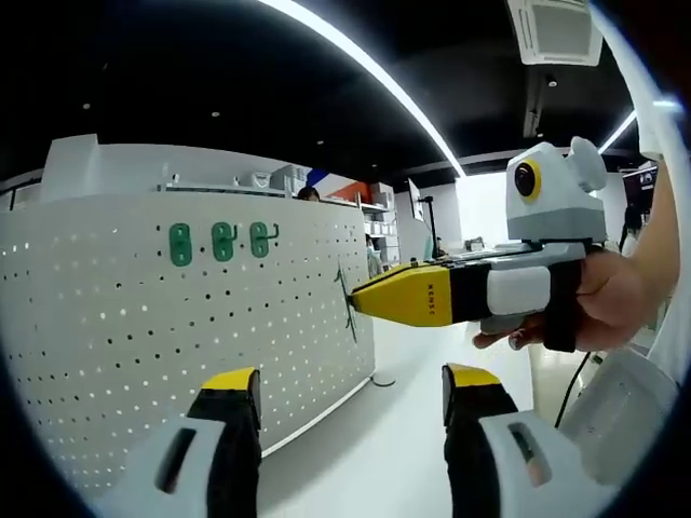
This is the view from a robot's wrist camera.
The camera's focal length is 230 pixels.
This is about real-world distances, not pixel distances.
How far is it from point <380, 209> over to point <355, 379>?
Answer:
13.2 feet.
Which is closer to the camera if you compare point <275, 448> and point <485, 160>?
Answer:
Point <275, 448>.
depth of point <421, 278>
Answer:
0.3 feet.
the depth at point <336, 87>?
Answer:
6.8 feet.
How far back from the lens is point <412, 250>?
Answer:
16.5 feet.
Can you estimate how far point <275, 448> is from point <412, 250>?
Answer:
16.6 feet.
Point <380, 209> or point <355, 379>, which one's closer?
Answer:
Point <355, 379>.
